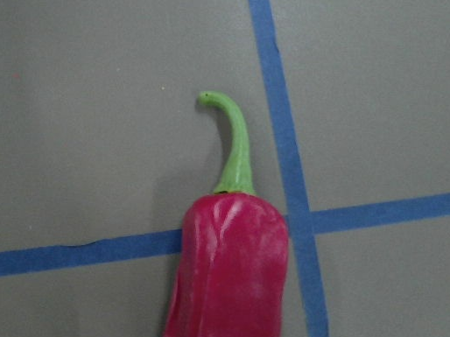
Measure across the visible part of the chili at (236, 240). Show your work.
True size ≈ 4.0 cm
Edge pixels: (182, 231), (288, 249)
Apparent size = √((288 − 182)² + (249 − 231)²) = 108 px
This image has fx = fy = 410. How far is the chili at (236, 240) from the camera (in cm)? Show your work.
Depth = focal length × true size / apparent size = 410 × 4.0 / 108 = 15.2 cm
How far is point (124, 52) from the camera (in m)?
0.183
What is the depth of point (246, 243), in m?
0.144
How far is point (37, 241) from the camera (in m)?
0.172
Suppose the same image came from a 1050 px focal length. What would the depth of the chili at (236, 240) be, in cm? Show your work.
Depth = focal length × true size / apparent size = 1050 × 4.0 / 108 = 38.9 cm
